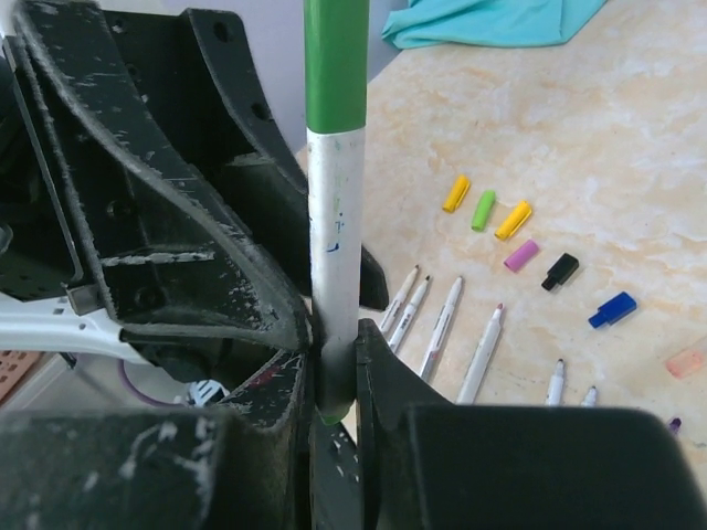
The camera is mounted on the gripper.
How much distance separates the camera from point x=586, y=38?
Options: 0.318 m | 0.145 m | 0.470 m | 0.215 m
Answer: 0.470 m
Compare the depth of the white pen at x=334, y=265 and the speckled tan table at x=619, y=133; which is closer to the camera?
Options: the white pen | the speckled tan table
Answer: the white pen
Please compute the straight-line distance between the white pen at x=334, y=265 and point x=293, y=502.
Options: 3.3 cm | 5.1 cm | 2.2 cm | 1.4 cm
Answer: 5.1 cm
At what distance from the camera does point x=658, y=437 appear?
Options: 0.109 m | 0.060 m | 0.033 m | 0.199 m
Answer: 0.033 m
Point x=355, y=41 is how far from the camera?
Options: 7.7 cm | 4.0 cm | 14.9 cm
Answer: 7.7 cm
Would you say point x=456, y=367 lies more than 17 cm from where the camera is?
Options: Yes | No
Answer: Yes
